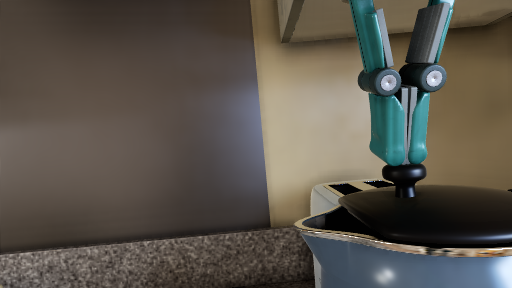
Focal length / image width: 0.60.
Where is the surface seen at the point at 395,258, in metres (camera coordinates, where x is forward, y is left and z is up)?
(0.142, -0.063, -0.052)

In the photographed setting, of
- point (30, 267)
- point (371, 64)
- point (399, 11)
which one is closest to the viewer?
point (371, 64)

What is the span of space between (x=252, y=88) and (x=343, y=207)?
39.1 centimetres

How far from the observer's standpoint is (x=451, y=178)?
1.929 ft

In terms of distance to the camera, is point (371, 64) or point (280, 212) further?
point (280, 212)

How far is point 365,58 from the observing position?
0.170 meters

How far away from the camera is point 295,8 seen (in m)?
0.428

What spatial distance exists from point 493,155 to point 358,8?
589 millimetres

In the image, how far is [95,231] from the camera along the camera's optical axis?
1.903ft

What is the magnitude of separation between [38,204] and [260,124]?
438 mm

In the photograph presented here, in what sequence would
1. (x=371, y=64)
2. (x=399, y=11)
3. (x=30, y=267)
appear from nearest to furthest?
(x=371, y=64), (x=399, y=11), (x=30, y=267)

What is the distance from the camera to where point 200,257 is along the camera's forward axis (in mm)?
567

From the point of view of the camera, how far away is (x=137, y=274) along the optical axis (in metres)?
0.567

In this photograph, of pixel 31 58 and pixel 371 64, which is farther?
pixel 31 58

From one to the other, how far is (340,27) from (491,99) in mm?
328

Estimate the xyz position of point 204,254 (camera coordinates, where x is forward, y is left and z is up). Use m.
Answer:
(0.567, 0.094, -0.201)

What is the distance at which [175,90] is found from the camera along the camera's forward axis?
57.9 centimetres

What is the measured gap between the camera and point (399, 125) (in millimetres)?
171

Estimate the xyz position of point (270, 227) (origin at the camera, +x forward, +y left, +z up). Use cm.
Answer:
(58.2, -2.7, -15.6)

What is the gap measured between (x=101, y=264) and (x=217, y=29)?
479 millimetres

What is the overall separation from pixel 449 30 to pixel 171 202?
2.009ft

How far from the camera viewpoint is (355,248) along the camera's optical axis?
15.7 cm

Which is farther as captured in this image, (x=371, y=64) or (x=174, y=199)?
(x=174, y=199)
